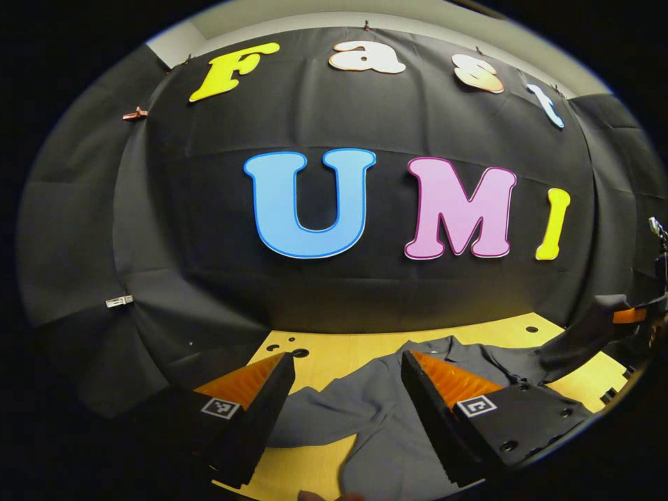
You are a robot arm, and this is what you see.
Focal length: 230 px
**Question:** quick q: the spot at pixel x=260, y=134 farther from cam than the spot at pixel x=382, y=388?
**Answer:** yes

**Question:** Need depth of the spot at pixel x=394, y=131 from the camera. Give it in cm.
**Answer:** 49.3

**Question:** If I'm looking through this camera, how far away is the spot at pixel x=529, y=259 in cm?
**Answer:** 55.7

**Question:** which of the spot at pixel x=433, y=379 and the spot at pixel x=470, y=319 does the camera see from farther away
**Answer:** spot at pixel x=470, y=319

**Question:** For this image, is the spot at pixel x=389, y=270 less than 30 cm away from the camera?
**Answer:** no

